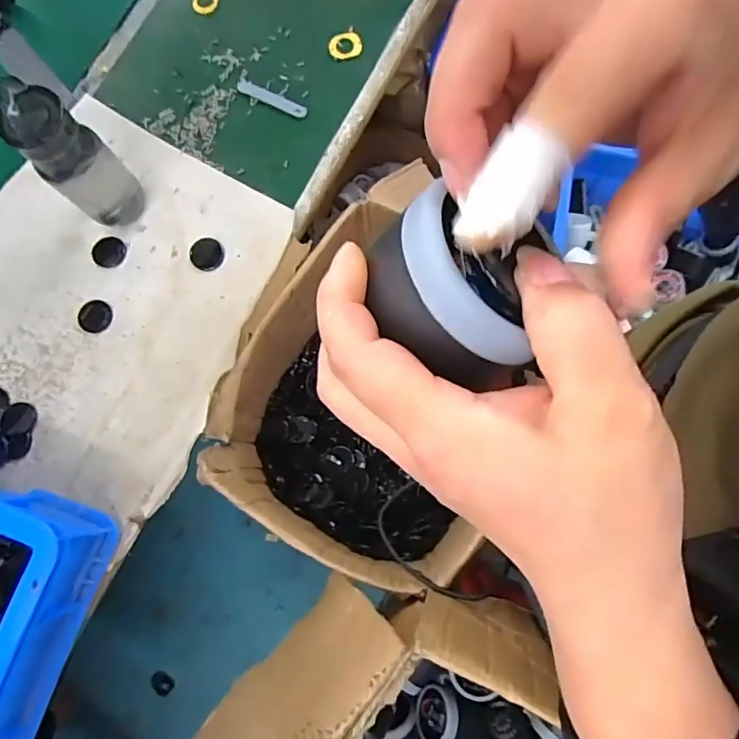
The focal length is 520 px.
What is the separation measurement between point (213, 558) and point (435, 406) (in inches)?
52.48

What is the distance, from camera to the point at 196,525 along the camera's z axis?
131.2cm

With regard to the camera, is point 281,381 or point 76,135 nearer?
point 76,135

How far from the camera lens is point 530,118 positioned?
11.8 centimetres

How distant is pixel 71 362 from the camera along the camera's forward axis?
58.0 centimetres

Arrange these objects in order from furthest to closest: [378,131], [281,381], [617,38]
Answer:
[378,131], [281,381], [617,38]

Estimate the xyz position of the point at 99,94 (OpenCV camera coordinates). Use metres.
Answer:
(-0.329, -0.335, 0.634)

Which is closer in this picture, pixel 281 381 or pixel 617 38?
pixel 617 38

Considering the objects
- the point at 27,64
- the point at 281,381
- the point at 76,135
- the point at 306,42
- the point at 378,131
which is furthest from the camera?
the point at 378,131

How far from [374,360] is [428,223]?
0.128 feet

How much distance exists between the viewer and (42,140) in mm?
459

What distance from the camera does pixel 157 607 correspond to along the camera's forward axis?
1238 mm

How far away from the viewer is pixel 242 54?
2.130 feet

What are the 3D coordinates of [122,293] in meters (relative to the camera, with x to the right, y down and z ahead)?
(-0.280, -0.086, 0.592)

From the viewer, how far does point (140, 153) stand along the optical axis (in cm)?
62.7

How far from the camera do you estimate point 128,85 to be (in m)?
0.634

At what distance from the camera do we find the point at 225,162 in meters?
0.622

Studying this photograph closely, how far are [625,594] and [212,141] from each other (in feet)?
2.128

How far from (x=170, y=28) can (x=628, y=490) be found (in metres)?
0.781

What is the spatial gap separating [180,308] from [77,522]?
0.241m

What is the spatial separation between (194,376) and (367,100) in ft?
1.274

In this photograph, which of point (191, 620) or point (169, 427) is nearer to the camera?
point (169, 427)

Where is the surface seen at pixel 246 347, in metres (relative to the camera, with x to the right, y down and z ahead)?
(-0.139, -0.024, 0.589)
